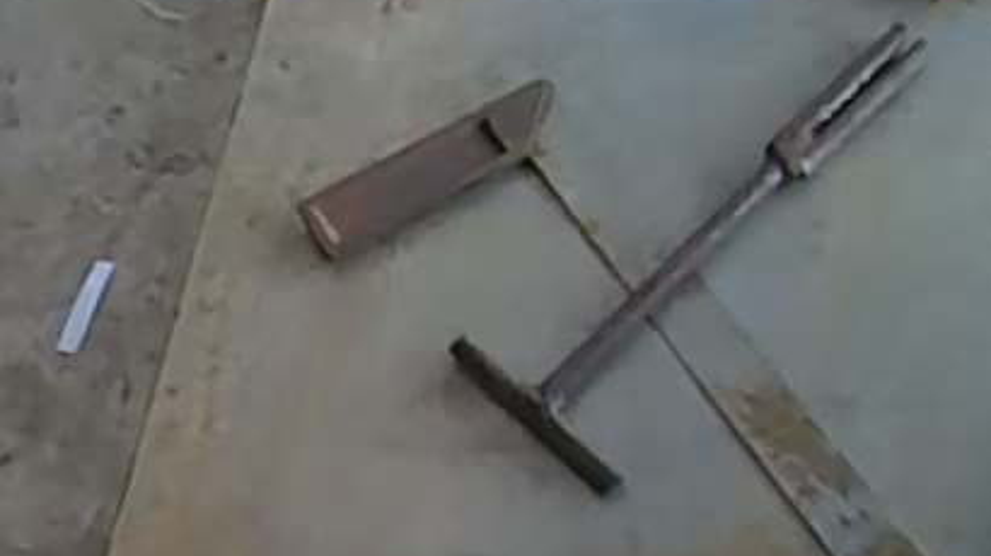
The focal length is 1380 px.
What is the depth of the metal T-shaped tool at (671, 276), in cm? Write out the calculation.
Edges: (906, 23), (536, 438)
True size parallel to the image plane ≈ 20.9 cm
Size in pixels = √((906 - 536)² + (438 - 23)²) = 556 px
Distance from the camera = focal length · true size / size in pixels = 1380 · 20.9 / 556 = 51.9 cm
